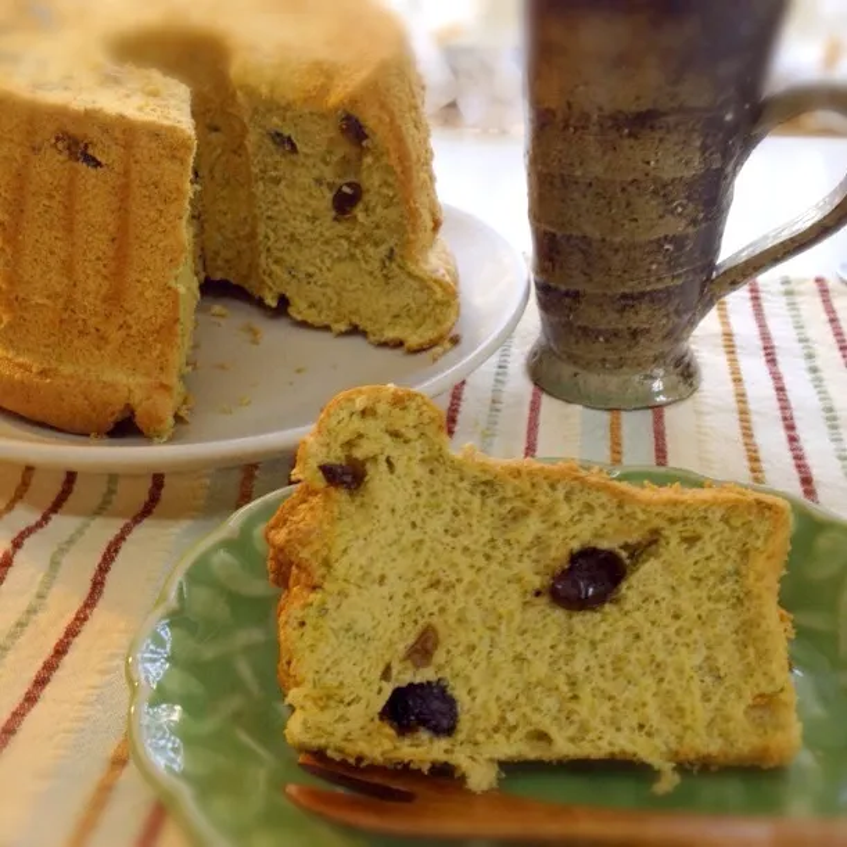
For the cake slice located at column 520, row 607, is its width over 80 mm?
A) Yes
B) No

B

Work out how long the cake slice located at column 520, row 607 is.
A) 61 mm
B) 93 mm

B

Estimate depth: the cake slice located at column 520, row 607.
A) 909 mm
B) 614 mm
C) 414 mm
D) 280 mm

D

